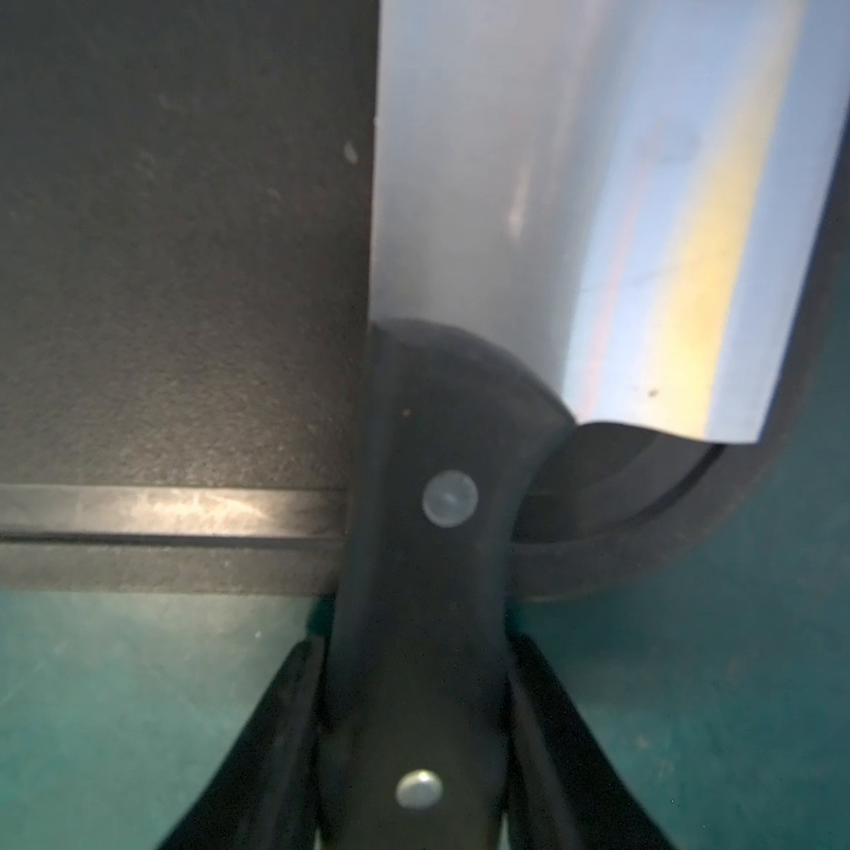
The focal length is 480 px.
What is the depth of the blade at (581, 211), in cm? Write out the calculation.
Actual size ~ 7.0 cm
Edges: (374, 202), (819, 222)
Size in the image = sqrt((819 - 374)**2 + (222 - 202)**2) = 445 px
Depth = focal length * actual size / size in the image = 480 * 7.0 / 445 = 7.6 cm
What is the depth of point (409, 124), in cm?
7.0
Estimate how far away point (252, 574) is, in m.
0.091
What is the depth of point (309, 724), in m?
0.077
